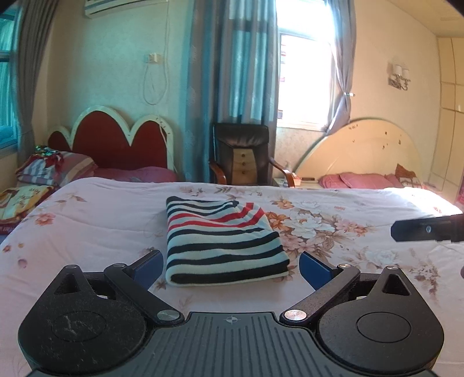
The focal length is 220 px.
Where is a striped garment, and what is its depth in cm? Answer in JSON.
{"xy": [223, 240], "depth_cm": 40.6}
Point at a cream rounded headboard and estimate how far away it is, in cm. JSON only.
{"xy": [362, 150], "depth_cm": 194.6}
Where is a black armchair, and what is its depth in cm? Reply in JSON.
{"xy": [240, 153], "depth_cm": 164.6}
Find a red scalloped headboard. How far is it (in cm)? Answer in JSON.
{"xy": [116, 142], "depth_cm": 167.0}
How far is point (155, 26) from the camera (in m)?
1.37
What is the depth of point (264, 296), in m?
0.34
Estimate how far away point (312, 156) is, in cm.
197.1
